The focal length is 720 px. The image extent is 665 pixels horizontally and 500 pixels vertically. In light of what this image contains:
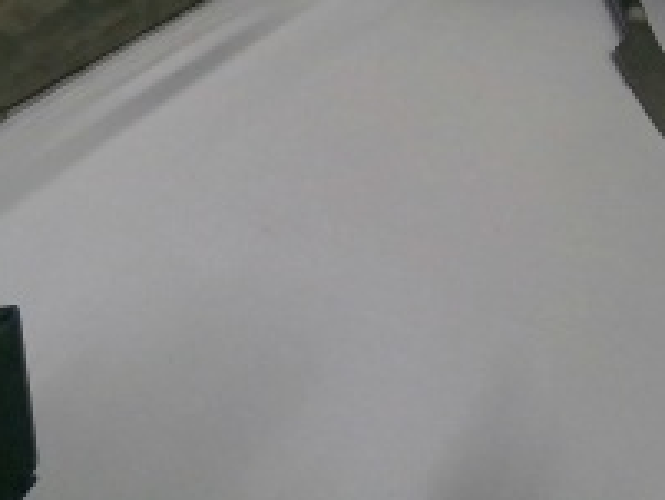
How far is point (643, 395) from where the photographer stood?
0.594 feet

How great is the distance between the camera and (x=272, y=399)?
165 millimetres

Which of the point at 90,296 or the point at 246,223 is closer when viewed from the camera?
the point at 90,296

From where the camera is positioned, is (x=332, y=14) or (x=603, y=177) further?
(x=332, y=14)

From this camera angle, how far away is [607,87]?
286mm

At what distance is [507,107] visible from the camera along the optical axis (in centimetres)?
26.6

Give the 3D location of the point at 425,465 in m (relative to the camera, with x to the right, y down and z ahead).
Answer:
(0.021, 0.048, 0.158)

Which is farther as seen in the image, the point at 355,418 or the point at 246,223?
the point at 246,223

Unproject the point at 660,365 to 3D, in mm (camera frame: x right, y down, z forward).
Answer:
(86, 30, 188)

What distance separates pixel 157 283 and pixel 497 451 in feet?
0.308

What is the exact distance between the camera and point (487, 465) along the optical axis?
16.1 cm

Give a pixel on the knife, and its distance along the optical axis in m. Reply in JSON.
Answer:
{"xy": [656, 64], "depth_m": 0.301}

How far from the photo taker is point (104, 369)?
0.164 m

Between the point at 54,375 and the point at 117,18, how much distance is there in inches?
5.44

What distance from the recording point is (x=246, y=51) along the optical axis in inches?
10.60

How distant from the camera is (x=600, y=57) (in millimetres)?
302

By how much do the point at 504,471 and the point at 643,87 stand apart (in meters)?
0.190

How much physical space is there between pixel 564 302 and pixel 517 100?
0.100m
